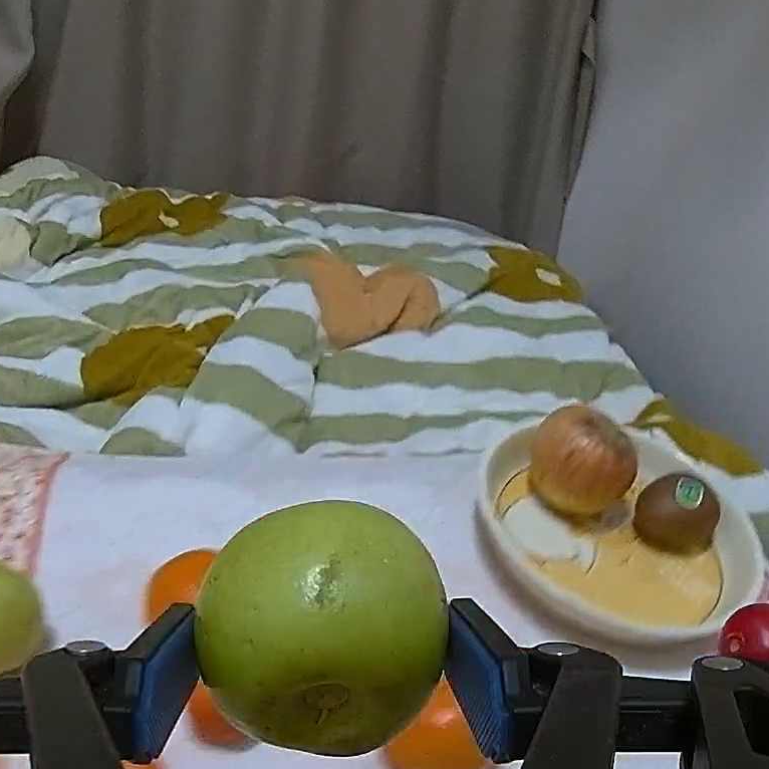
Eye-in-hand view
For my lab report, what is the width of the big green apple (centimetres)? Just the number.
4.7
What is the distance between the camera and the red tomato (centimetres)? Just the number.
19.3
